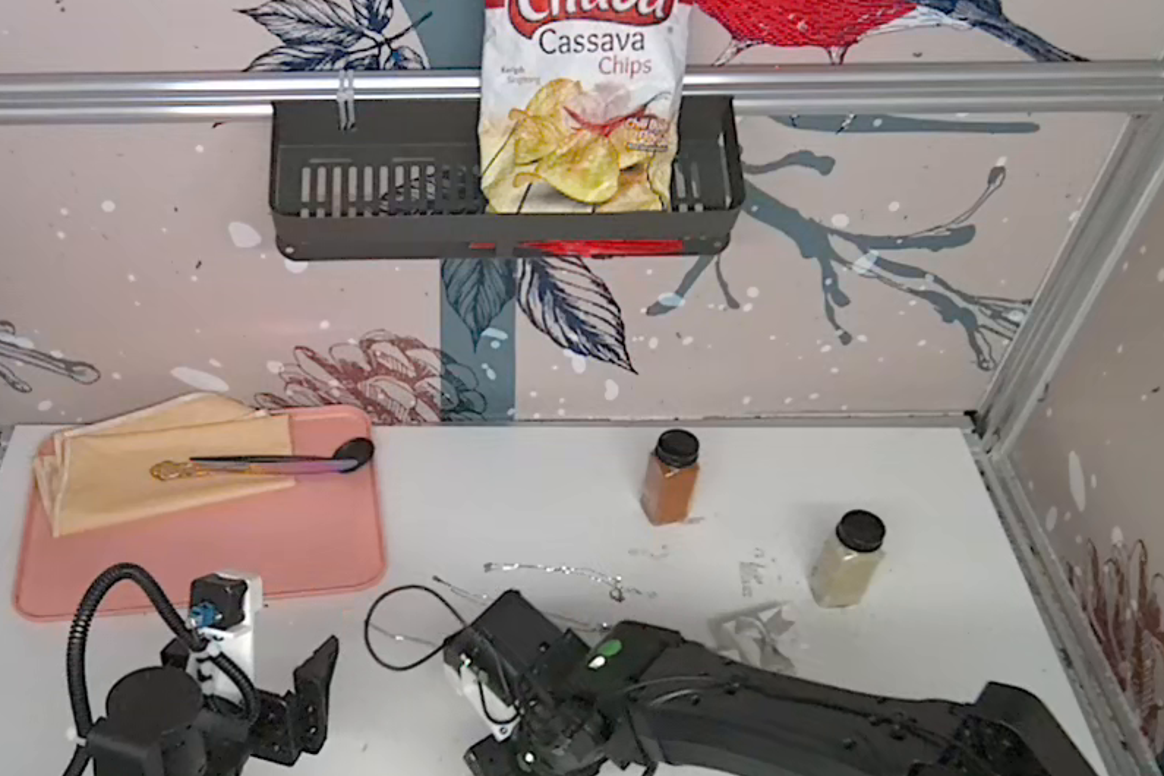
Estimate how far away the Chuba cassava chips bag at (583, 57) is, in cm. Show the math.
Edge pixels: (482, 57), (684, 57)
True size ≈ 16.4 cm
Size in pixels = 684 − 482 = 202 px
Focal length ≈ 1060 px
Distance = focal length × true size / size in pixels = 1060 × 16.4 / 202 = 86.1 cm
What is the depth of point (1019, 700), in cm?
51.5
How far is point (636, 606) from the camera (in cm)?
108.2
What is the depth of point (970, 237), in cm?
108.8
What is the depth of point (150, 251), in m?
1.096
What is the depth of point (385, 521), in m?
1.141
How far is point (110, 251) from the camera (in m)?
1.087
